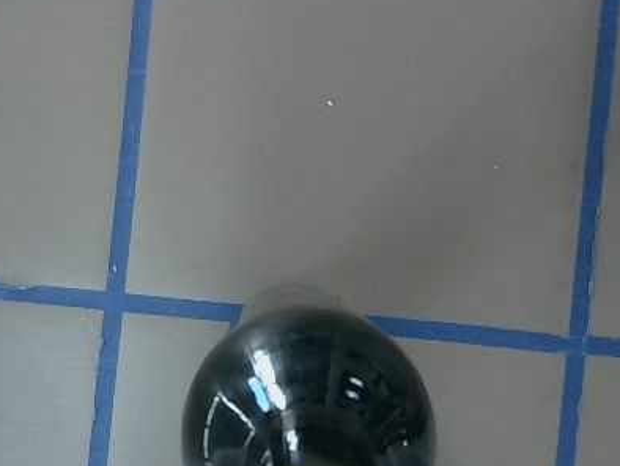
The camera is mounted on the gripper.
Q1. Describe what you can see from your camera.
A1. I see a flat, grey-brown surface marked with strips of blue tape that form a grid. A dark, glossy, rounded object with bright reflections sits at the bottom of the view, covering part of one strip. A couple of tiny pale specks are scattered on the surface.

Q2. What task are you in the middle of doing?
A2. The task isn't clear from this one view, as no handling of any item can be seen.

Q3. distance camera the spot at [200, 320]
(in centimetres) Leave out the unit.
A3. 38.0

Q4. Is the separation between the spot at [594, 161] and the camera under 20 cm? (Y/N)
A4. N

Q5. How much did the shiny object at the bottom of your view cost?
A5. Can't tell from the photo.

Q6. How far back from the lens is the point at pixel [310, 403] in centimetres? Leave out the unit.
A6. 18.6

